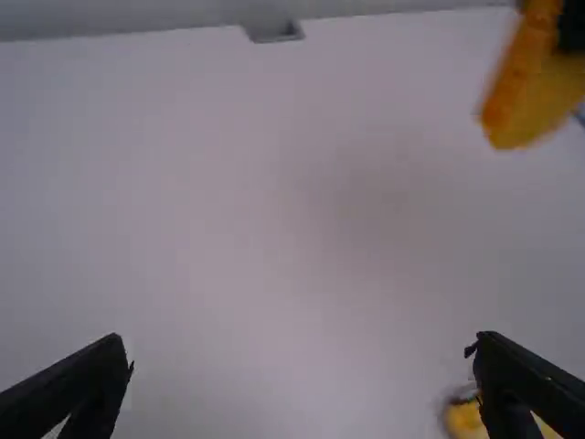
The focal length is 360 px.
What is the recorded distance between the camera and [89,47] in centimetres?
31.5

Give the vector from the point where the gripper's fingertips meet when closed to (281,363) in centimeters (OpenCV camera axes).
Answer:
(-1.3, 5.9, 14.1)

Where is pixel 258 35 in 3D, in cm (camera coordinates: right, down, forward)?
(-4.5, -20.2, 38.1)

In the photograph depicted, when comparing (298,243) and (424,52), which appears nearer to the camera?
(298,243)

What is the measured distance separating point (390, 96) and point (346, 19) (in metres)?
0.130

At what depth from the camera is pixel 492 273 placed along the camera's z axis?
0.316 meters

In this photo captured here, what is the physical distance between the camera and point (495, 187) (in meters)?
0.367

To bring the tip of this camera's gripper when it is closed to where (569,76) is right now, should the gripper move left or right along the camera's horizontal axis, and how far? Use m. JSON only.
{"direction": "right", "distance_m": 0.088}

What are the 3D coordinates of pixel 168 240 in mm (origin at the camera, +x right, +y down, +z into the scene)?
(-94, 13, 254)

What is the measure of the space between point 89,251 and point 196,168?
0.098 m

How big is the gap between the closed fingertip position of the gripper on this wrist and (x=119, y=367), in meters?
0.047

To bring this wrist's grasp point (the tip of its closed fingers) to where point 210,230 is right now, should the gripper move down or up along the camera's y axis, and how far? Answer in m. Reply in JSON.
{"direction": "up", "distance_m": 0.029}

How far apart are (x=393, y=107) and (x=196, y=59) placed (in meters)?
0.206

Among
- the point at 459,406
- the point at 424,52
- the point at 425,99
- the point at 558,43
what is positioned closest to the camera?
the point at 558,43

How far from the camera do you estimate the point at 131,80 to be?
309 millimetres

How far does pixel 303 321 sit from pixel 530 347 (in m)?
0.195

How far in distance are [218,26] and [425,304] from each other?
35.6cm

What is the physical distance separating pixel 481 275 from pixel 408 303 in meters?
0.082

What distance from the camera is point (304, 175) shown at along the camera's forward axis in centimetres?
31.1

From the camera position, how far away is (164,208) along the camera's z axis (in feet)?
0.864

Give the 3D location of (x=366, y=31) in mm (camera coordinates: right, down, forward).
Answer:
(81, -235, 436)

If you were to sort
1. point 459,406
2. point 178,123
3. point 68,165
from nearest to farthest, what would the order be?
point 459,406
point 68,165
point 178,123

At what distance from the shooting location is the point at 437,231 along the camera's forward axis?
0.320m

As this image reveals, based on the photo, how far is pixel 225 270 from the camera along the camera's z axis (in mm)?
255

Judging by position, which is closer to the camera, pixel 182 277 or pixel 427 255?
pixel 182 277

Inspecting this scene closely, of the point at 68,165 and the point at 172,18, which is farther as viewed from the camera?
the point at 172,18

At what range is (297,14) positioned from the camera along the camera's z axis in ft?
1.383
